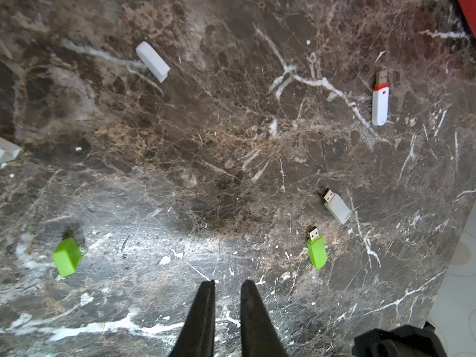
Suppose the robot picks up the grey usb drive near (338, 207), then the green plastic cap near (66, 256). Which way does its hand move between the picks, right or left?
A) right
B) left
B
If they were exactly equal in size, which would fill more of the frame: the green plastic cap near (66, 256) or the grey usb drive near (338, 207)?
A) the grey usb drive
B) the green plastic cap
B
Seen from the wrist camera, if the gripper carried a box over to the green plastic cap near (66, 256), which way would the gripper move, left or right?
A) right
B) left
B
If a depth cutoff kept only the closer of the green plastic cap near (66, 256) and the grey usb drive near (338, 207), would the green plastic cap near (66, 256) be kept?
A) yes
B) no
A
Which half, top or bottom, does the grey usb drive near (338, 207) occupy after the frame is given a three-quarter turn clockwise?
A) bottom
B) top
B
